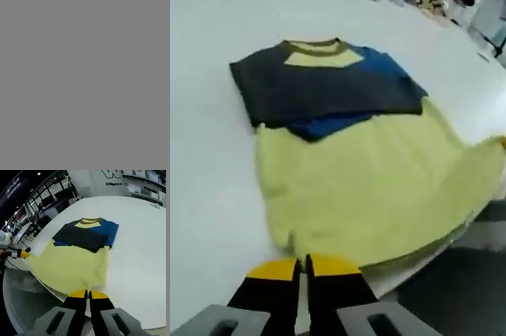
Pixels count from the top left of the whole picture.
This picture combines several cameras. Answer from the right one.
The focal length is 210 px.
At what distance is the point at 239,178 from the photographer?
0.202 metres

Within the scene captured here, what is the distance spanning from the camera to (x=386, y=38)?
49.5 centimetres

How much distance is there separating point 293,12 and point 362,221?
1.857 ft

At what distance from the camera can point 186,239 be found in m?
0.154

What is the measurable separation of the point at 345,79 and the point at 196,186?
0.273 metres

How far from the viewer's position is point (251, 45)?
32.3cm

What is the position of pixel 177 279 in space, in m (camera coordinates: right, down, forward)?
(-0.148, 0.113, 0.132)

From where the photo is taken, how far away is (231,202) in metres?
0.188

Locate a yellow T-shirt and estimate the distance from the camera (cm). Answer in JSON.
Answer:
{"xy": [363, 191], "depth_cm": 23.7}

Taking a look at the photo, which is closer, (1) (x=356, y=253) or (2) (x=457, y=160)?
(1) (x=356, y=253)

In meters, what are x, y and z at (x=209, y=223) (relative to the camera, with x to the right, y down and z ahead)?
(-0.124, 0.057, 0.170)

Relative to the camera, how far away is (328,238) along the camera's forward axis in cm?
19.6

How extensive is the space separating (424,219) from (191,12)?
775 mm

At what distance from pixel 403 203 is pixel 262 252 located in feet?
0.555

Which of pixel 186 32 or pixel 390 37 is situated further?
pixel 390 37

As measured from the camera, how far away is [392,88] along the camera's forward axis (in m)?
0.346

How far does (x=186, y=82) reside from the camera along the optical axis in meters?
0.242

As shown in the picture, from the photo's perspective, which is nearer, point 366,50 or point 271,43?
point 271,43
